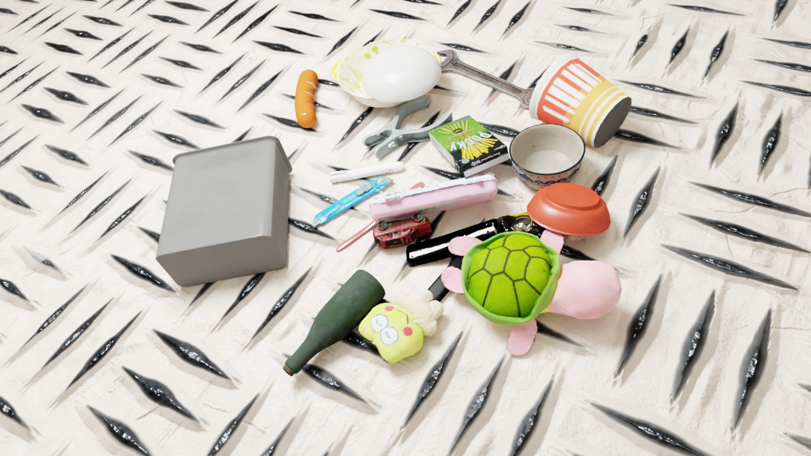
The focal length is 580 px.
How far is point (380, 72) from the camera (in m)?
1.111
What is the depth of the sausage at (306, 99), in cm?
116.2
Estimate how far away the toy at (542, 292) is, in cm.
77.8
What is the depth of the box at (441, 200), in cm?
90.2
